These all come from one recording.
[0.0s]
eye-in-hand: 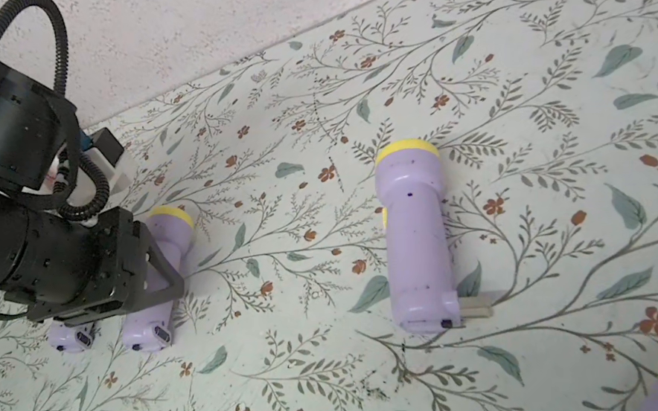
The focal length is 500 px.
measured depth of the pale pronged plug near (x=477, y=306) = 0.308m
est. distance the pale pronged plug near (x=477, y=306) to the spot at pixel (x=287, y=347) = 0.131m
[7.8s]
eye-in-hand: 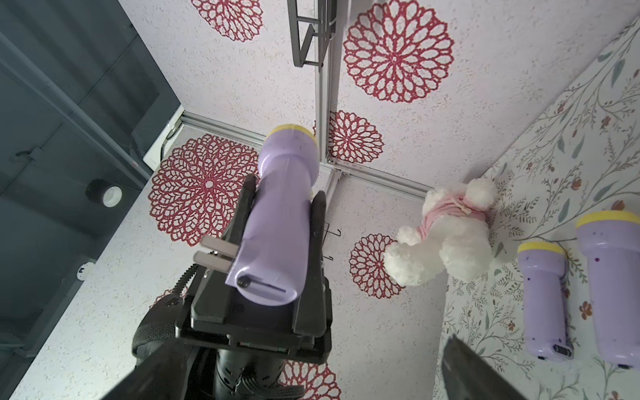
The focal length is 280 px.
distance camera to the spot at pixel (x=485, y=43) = 0.468m
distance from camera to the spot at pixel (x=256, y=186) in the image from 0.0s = 0.480m
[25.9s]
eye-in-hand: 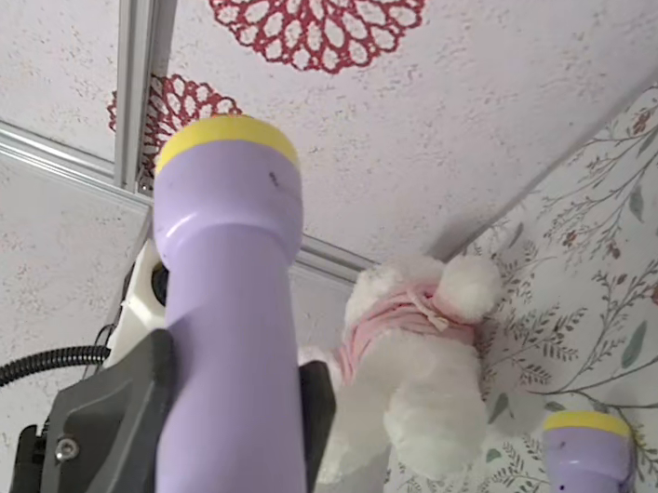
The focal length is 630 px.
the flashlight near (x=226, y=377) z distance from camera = 0.143m
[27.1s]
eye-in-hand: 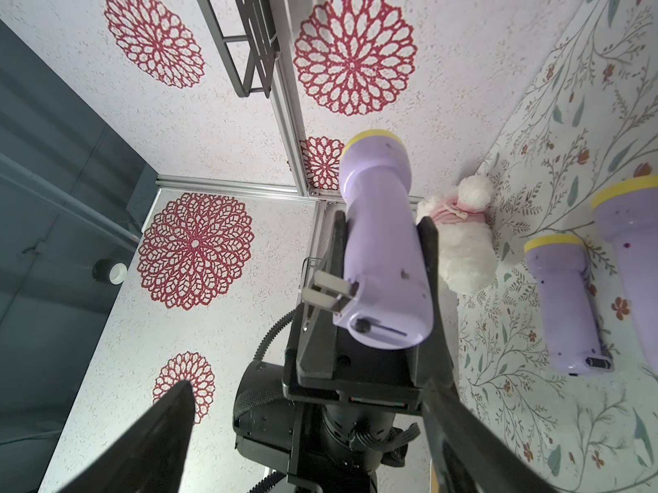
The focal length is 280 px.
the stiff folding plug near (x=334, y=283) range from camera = 0.106m
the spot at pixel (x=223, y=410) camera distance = 0.663m
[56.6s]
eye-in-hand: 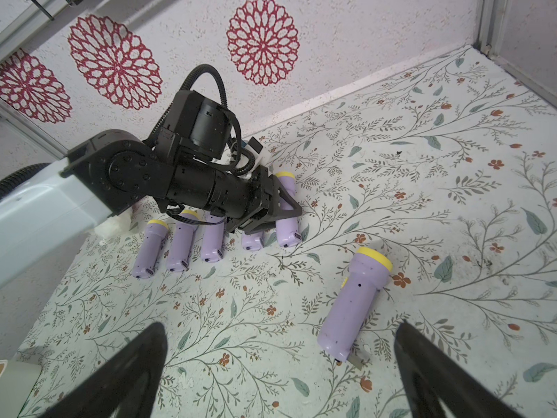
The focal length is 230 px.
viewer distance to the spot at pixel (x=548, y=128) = 0.316m
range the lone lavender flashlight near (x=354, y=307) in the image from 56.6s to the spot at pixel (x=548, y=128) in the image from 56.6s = 0.358m
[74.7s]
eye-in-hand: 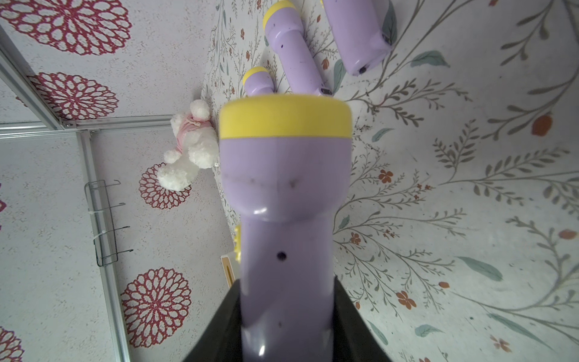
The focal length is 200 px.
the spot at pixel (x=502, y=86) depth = 0.127m
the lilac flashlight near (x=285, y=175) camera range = 0.061m
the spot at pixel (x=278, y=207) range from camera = 0.063m
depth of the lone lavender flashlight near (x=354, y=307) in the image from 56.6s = 0.265m
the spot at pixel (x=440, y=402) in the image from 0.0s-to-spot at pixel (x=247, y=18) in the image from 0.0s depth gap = 0.348m
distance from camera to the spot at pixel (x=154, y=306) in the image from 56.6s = 0.449m
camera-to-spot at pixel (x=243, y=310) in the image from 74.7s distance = 0.074m
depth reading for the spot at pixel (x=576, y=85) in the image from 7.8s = 0.424m
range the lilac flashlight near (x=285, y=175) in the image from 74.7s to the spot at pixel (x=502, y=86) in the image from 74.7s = 0.160m
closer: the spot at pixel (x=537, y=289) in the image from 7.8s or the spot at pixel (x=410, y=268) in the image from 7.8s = the spot at pixel (x=537, y=289) in the image from 7.8s
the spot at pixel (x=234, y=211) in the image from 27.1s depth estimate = 0.860m
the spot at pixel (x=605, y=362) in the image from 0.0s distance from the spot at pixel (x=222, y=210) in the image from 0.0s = 0.319m
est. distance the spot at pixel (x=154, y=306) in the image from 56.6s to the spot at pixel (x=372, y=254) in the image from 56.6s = 0.406m
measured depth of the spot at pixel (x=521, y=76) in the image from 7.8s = 0.493m
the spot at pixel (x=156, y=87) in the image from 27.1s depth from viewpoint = 0.560m
